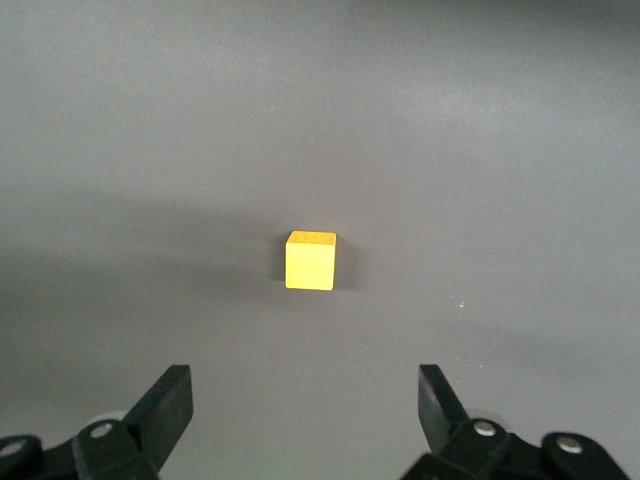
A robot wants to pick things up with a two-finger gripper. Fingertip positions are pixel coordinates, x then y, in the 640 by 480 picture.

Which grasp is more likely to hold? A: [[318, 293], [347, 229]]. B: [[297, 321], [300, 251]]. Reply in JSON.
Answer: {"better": "A", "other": "finger_hits_object"}

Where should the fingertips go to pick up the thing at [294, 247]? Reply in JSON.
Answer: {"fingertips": [[280, 255], [343, 259]]}

